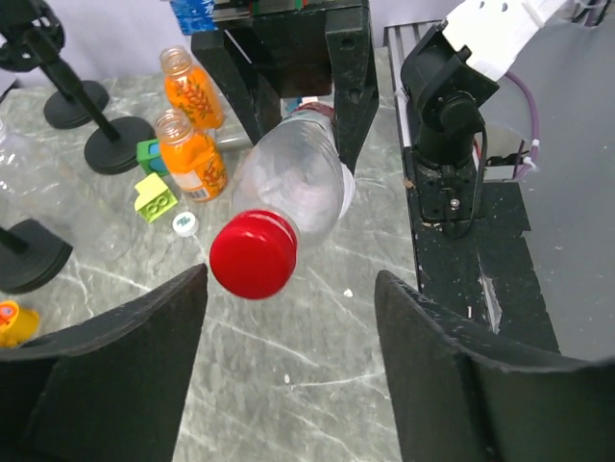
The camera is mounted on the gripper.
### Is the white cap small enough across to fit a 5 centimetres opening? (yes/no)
yes

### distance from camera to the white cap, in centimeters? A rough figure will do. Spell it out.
forty-seven centimetres

